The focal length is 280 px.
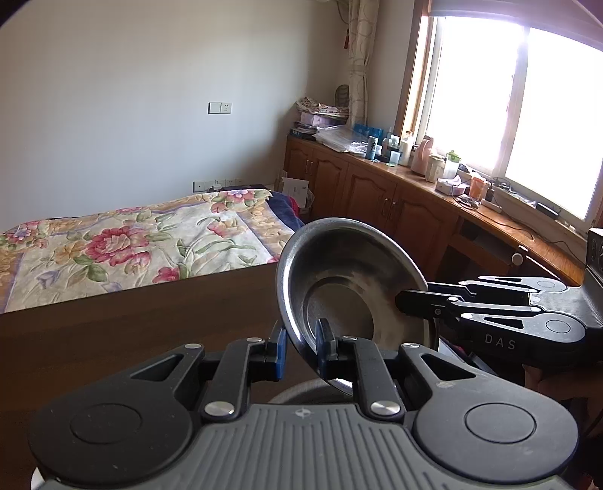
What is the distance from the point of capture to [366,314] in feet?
0.705

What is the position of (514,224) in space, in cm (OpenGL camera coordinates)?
(103.1, 19.7, -109.9)

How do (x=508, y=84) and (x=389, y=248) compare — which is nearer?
(x=389, y=248)

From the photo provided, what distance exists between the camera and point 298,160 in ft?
6.731

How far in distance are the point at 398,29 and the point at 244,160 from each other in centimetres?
154.6

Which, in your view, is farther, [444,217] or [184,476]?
[444,217]

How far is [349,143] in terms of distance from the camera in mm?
1655

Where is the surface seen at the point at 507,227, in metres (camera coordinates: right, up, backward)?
(0.892, 0.160, -1.008)

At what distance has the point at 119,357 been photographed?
0.266 m

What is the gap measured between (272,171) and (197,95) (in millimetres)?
885

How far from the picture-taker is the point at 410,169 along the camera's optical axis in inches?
59.91

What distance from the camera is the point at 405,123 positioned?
64.25 inches

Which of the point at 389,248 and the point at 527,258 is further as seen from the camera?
the point at 527,258

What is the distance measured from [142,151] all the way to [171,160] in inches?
9.17

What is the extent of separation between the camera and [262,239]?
1087mm

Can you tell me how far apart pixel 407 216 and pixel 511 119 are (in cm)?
87.9

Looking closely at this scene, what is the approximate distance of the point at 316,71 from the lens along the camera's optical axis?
1886mm

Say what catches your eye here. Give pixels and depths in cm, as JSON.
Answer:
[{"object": "bowl", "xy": [354, 287], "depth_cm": 22.0}, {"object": "tabletop", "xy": [132, 324], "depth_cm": 31.2}]
